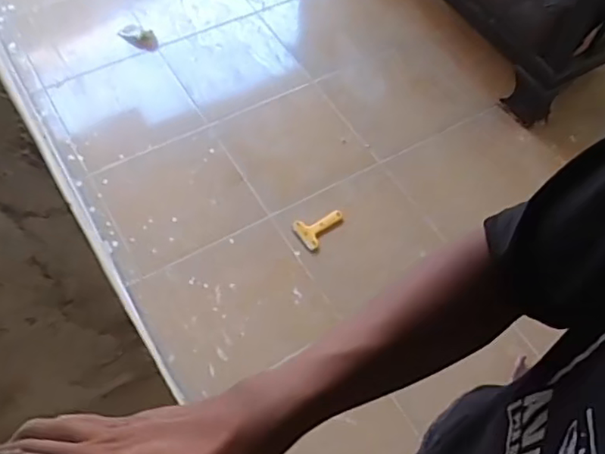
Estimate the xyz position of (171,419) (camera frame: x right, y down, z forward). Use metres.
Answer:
(-0.068, 0.100, 0.309)

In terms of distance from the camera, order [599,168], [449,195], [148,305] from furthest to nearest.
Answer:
[449,195], [148,305], [599,168]

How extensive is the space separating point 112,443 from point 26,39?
74.04 inches

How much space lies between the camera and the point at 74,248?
0.510 m

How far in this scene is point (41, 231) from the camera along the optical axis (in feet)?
1.542

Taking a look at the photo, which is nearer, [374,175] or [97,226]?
[97,226]

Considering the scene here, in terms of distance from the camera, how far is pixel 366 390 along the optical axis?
359 mm

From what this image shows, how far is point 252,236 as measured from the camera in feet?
5.345

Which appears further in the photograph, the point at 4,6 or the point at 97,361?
the point at 4,6

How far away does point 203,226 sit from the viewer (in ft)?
5.416

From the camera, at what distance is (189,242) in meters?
1.619

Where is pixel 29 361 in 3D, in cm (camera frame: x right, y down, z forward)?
(-28.2, 13.9, 61.8)

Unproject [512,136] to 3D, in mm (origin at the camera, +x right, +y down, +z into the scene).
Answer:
(681, -295, 1900)

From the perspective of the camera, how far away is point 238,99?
197.2 centimetres

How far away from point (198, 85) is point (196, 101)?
0.179 feet

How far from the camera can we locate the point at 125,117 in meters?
1.876

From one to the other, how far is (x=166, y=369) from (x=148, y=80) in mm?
945

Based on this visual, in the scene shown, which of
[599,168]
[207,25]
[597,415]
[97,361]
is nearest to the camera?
[597,415]

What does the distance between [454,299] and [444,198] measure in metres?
1.436

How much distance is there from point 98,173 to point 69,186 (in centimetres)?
10.1

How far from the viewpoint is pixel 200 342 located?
4.786ft

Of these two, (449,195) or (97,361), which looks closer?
(97,361)

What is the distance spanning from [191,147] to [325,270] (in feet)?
1.812
